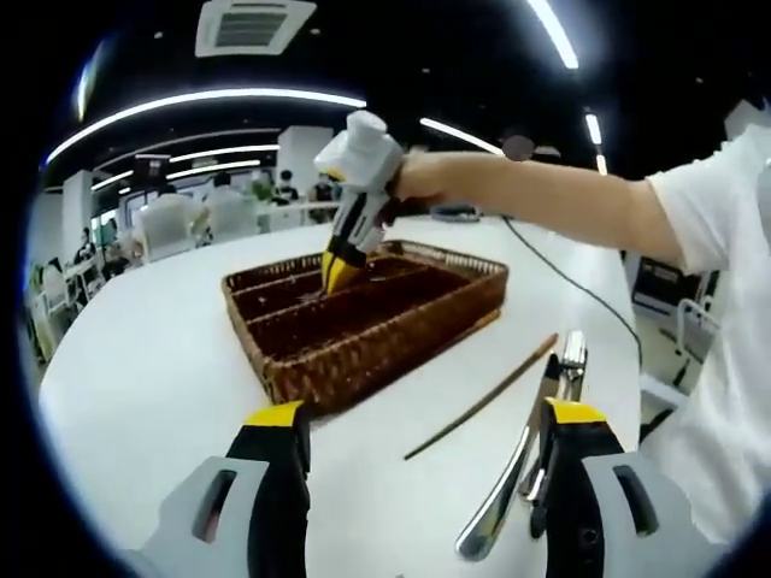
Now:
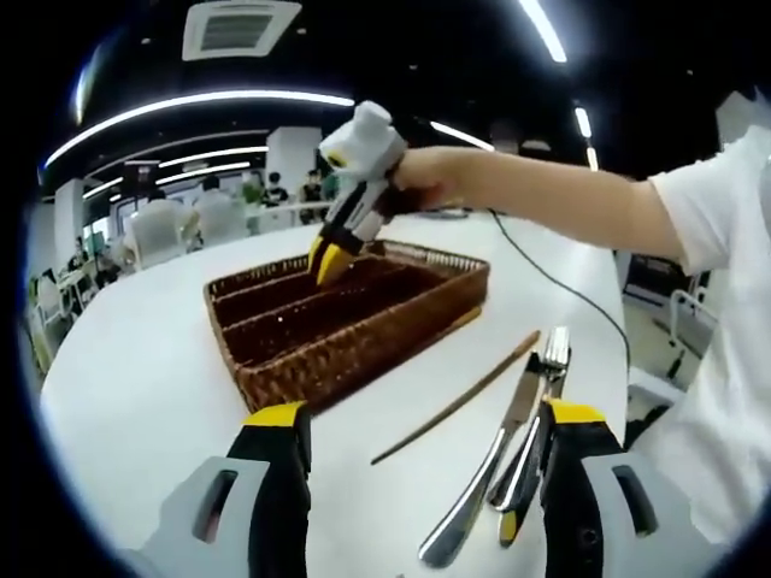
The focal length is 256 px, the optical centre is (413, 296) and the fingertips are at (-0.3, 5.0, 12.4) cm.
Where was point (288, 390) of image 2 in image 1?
[317, 385]
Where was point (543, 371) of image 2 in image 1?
[562, 372]
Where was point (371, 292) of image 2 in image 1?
[395, 290]
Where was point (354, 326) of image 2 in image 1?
[387, 323]
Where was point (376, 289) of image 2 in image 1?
[400, 288]
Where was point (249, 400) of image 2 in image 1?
[276, 394]
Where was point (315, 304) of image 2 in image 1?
[340, 300]
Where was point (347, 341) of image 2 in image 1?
[380, 337]
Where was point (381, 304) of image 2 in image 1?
[407, 302]
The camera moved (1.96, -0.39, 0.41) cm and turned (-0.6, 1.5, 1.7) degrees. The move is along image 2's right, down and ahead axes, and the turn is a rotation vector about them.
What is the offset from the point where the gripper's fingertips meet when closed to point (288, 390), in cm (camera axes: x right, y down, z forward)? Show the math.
Same point in image 1: (317, 385)
Lens distortion: too large to triangulate
Estimated depth ≈ 15.2 cm
Right of the camera ≈ -8.6 cm
Down from the camera ≈ 6.4 cm
From the fingertips = (right, down, depth) - fingertips = (-8.6, 6.4, 15.2) - (-0.3, 5.0, 12.4) = (-8.3, 1.4, 2.8) cm
Would the fingertips close on that exact spot? no
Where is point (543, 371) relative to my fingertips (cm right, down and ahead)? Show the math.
Same point in image 1: (562, 372)
Lens distortion: too large to triangulate
Estimated depth ≈ 21.0 cm
Right of the camera ≈ 12.2 cm
Down from the camera ≈ 7.0 cm
From the fingertips = (right, down, depth) - fingertips = (12.2, 7.0, 21.0) - (-0.3, 5.0, 12.4) = (12.5, 2.0, 8.6) cm
Would the fingertips close on that exact spot? no
